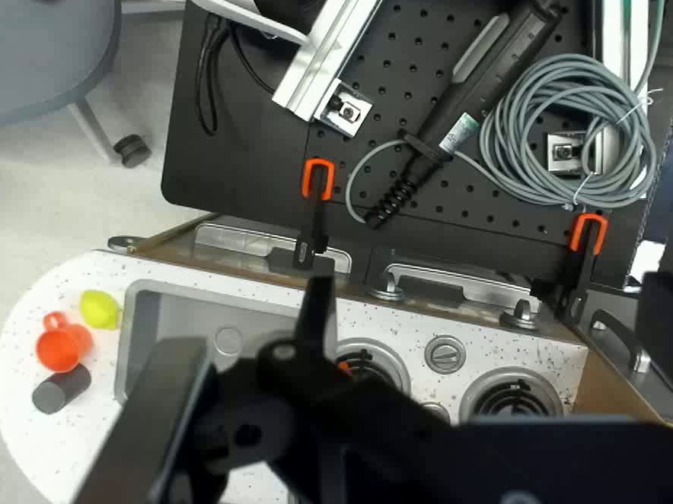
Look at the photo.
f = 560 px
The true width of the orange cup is 6 centimeters.
